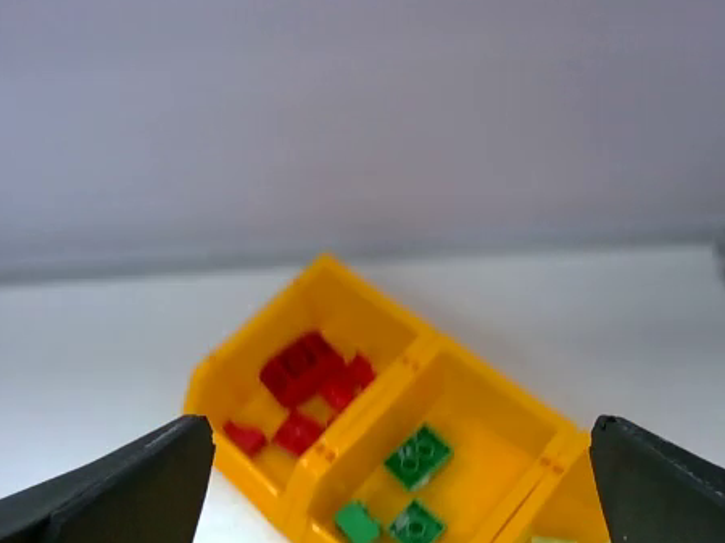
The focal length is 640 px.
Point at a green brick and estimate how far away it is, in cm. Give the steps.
Pixel: (426, 451)
Edge pixels: (398, 477), (441, 438)
Span in pixels = √((441 - 398)² + (477 - 438)²) = 58 px
Actual span ≈ 4.4 cm
Distance = focal length × actual span / span in pixels = 640 × 4.4 / 58 = 48.6 cm
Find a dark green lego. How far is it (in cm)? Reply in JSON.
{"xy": [414, 527], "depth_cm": 45.0}
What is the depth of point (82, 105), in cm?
47.8
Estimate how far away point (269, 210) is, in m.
0.580
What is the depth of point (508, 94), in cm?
48.1
